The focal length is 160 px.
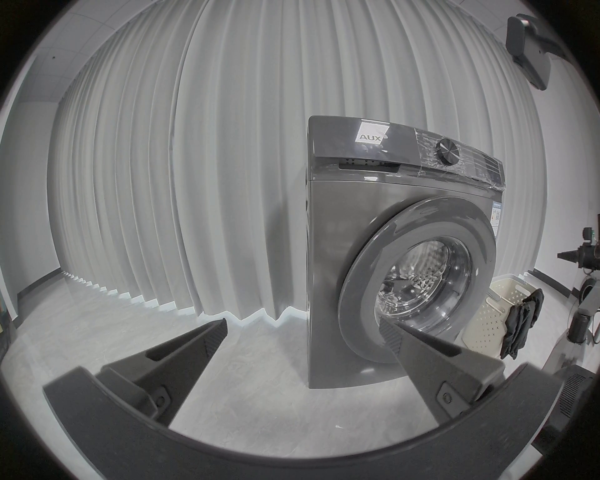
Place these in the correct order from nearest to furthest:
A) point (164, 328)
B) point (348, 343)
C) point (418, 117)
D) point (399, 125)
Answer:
point (399, 125)
point (348, 343)
point (418, 117)
point (164, 328)

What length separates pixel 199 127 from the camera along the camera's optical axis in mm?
626

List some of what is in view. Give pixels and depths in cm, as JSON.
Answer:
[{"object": "machine", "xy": [401, 251], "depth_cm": 29.8}]

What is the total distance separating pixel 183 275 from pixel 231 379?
63.1 cm

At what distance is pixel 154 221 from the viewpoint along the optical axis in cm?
72.1

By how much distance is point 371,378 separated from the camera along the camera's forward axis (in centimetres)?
46.6

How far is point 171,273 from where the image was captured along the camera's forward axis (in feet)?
2.677

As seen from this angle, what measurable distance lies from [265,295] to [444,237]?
81.6 cm

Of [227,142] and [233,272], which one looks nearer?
[227,142]

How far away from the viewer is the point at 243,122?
598 mm

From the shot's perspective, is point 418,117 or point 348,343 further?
point 418,117

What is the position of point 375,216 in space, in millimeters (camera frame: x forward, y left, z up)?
(300, -149, 46)

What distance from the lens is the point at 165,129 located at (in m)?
0.597

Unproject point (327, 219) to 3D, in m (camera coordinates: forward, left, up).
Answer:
(0.306, -0.053, 0.038)

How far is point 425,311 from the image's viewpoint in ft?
1.378

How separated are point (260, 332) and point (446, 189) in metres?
0.979

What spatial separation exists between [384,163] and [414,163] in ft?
0.221

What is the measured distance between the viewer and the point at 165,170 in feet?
2.177
